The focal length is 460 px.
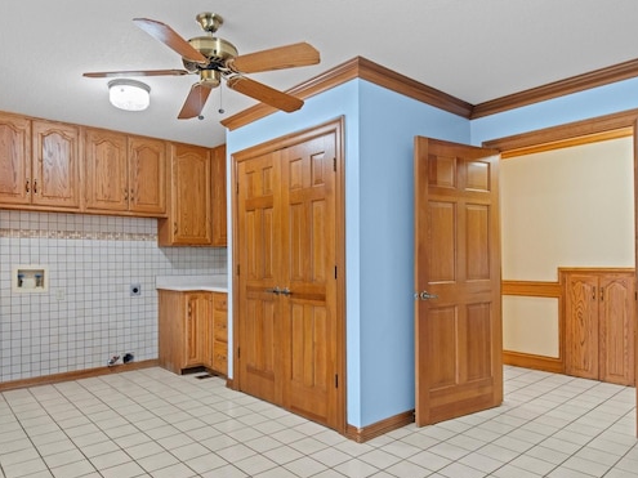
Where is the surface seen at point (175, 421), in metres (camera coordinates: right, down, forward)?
(-1.04, 1.32, 3.20)

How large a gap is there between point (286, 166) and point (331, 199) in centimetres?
58

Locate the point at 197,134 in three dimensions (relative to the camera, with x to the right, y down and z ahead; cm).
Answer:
(-124, -106, 465)

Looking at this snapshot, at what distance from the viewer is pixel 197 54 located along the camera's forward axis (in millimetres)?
2135

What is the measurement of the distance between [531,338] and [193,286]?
3.63m

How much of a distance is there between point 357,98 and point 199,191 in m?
2.59

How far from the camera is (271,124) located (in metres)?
3.73

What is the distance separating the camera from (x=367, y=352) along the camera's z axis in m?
3.01

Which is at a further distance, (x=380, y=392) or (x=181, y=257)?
(x=181, y=257)

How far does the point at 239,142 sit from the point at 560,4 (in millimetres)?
2569

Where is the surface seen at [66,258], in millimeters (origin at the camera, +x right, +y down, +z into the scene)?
(-2518, 193, 4424)

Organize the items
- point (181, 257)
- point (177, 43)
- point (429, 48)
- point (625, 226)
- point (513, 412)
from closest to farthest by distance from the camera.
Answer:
point (177, 43) → point (429, 48) → point (513, 412) → point (625, 226) → point (181, 257)

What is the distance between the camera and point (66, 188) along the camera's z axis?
13.7 feet

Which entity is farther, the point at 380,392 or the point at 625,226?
the point at 625,226

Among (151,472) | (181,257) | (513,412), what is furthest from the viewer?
(181,257)

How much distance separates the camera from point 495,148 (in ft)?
12.3

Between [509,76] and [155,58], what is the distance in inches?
93.9

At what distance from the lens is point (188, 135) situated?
469 cm

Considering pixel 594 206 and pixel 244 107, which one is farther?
pixel 594 206

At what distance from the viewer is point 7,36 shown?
2556 mm

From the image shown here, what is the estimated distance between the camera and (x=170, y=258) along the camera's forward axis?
517cm

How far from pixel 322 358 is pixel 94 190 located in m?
2.81

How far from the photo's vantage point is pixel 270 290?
364 cm
